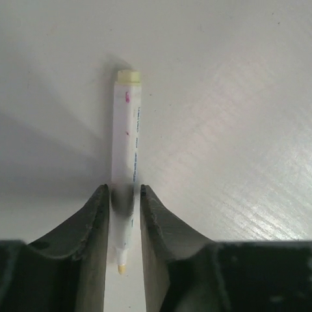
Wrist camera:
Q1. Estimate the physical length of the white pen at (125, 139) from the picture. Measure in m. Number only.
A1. 0.113

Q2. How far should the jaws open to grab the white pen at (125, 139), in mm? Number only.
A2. 14

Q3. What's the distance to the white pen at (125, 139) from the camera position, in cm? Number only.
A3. 13.9

